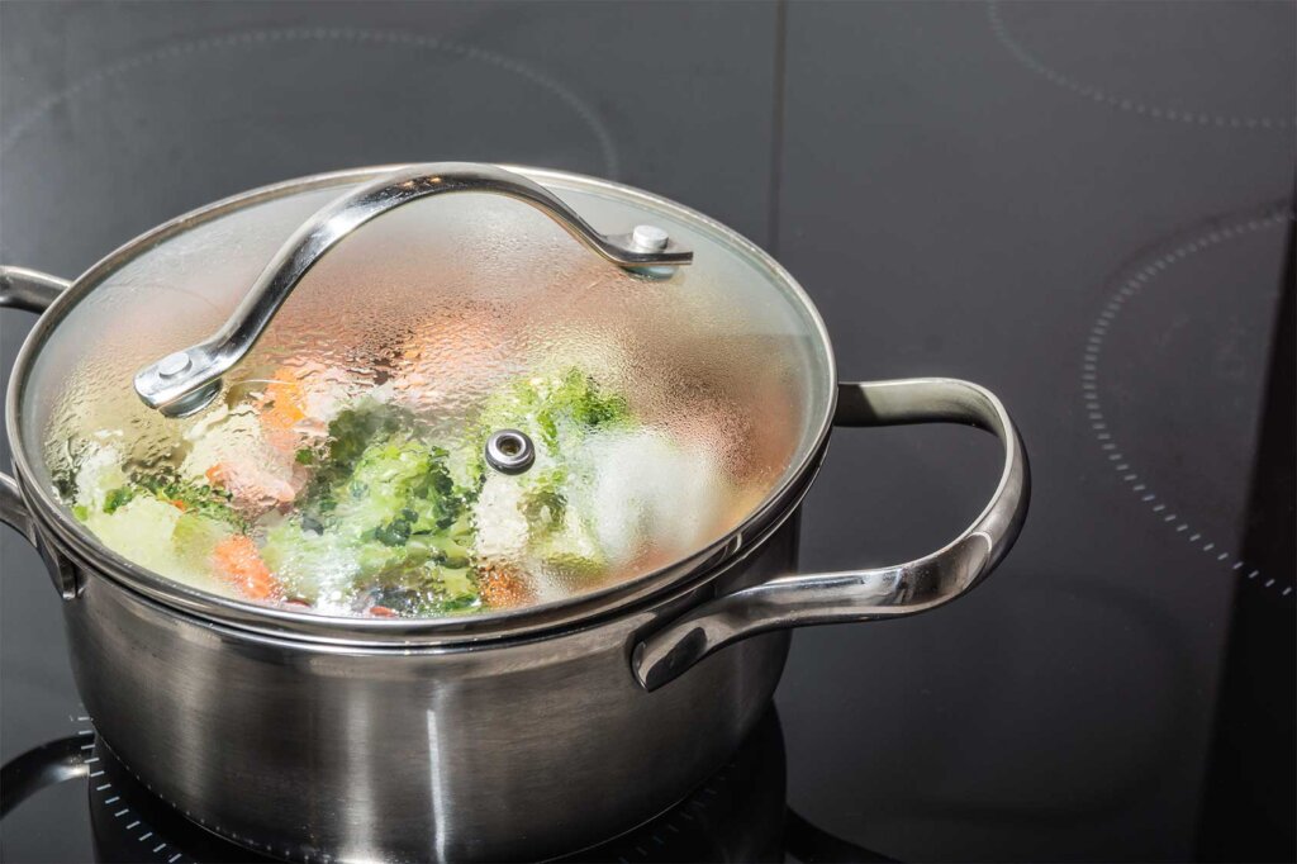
If I'm looking through this camera, how far away is the broccoli floret at (554, 408)?
A: 422 mm B: 284 mm C: 926 mm D: 625 mm
Answer: D
Actual length of the pot rim at (394, 626), please.
A: 347 mm B: 197 mm
Answer: B
Check the length of the glass lid.
A: 211 mm B: 137 mm
Answer: A
